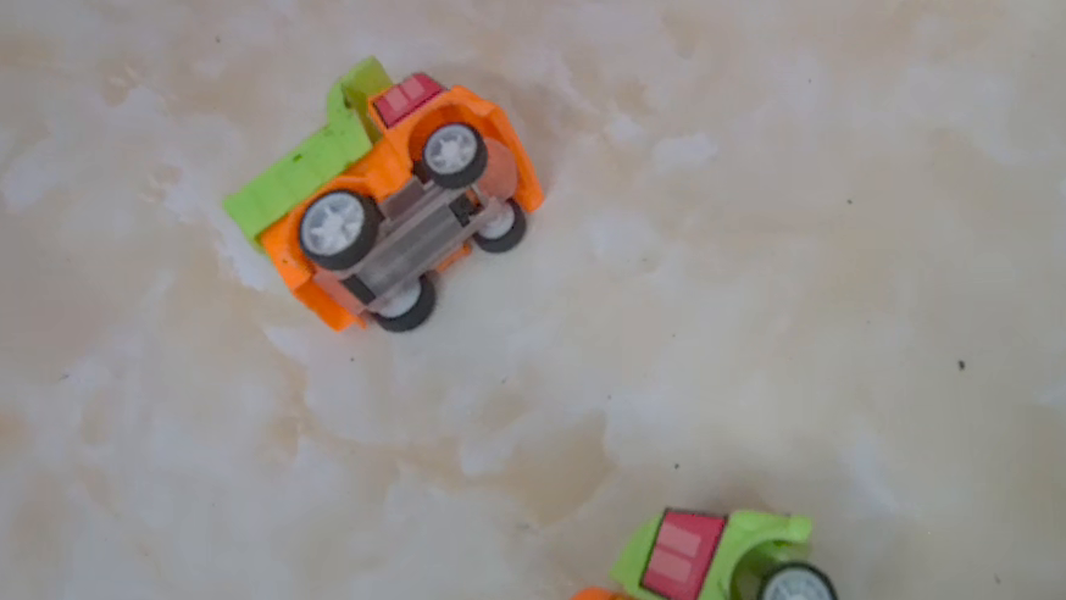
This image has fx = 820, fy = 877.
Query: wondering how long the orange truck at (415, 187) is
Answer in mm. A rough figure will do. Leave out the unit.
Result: 46
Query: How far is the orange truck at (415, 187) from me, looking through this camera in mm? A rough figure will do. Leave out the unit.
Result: 141
